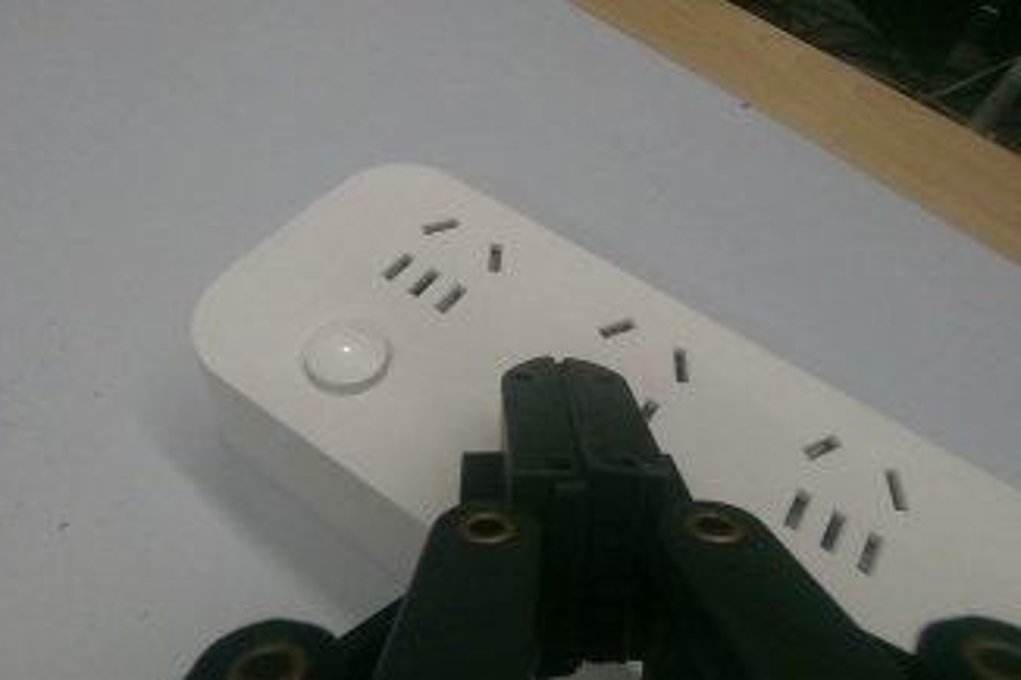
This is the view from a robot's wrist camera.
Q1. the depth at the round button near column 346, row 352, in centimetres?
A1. I'd say 11.7 cm.

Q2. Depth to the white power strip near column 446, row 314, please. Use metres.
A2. Looks like 0.125 m.

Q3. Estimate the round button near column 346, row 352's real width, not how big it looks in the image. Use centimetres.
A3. Somewhere near 1.4 cm.

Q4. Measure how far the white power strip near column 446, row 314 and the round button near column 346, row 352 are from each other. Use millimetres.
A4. Estimated: 20 mm.

